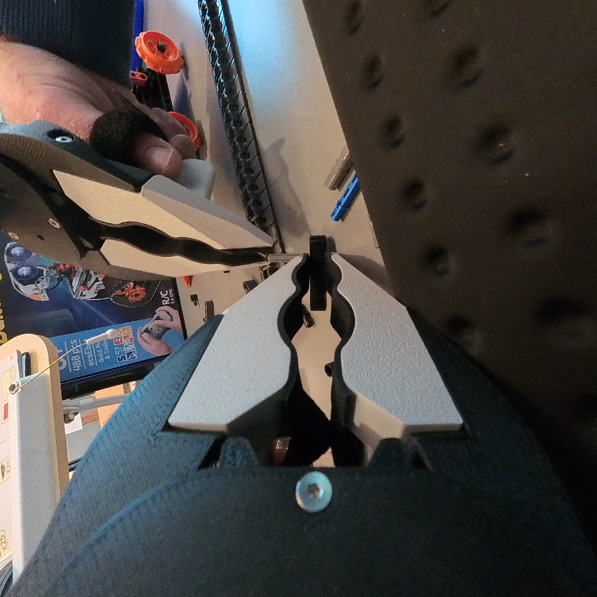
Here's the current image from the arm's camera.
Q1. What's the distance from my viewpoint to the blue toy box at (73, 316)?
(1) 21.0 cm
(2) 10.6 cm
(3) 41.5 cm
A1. 3

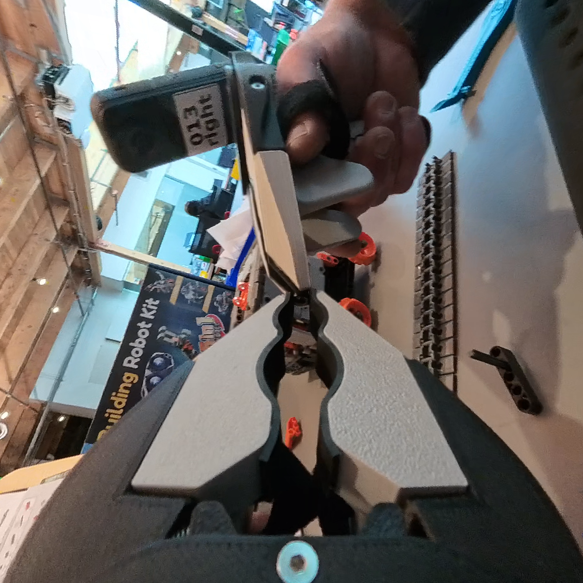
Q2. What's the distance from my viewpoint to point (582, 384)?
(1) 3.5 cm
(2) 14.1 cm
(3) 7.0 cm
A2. 2

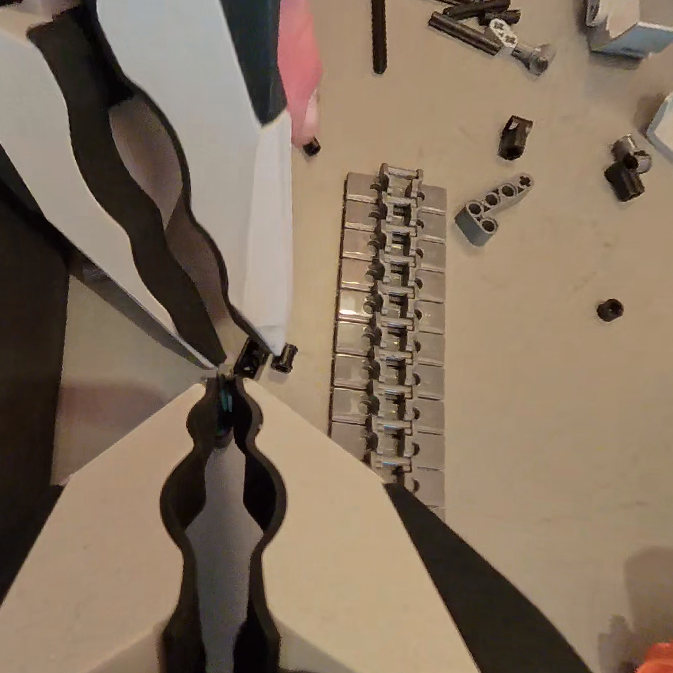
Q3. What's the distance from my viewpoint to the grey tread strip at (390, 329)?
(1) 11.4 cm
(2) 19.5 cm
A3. 2

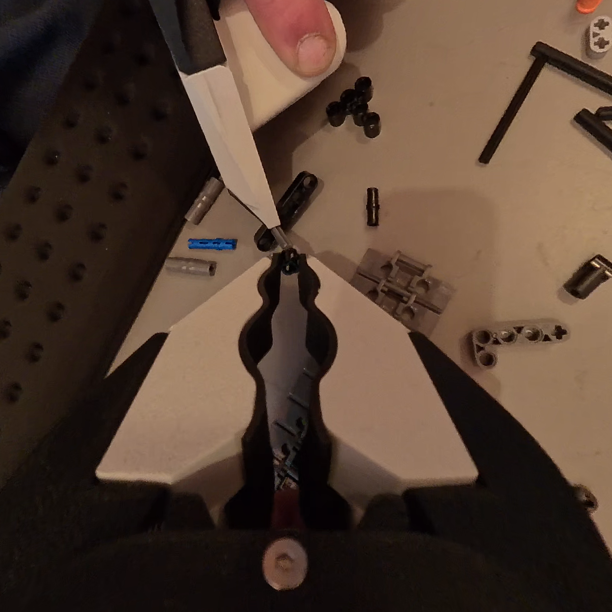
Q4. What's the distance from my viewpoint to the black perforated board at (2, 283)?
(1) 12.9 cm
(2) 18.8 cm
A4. 2

